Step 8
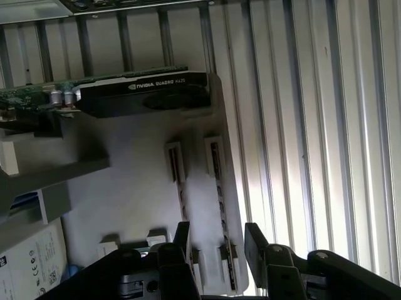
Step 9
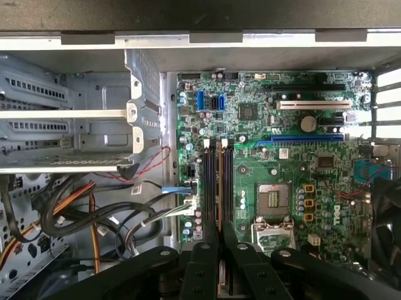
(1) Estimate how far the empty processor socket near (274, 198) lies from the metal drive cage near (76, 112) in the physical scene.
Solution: Straight line: 24 centimeters.
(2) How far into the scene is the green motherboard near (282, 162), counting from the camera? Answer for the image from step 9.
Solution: Roughly 31 centimeters.
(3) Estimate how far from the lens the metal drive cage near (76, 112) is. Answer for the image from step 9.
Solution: Looks like 16 centimeters.
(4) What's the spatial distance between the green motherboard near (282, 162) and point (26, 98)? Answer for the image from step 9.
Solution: Around 28 centimeters.
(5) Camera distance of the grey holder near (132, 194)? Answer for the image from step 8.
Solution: Around 24 centimeters.
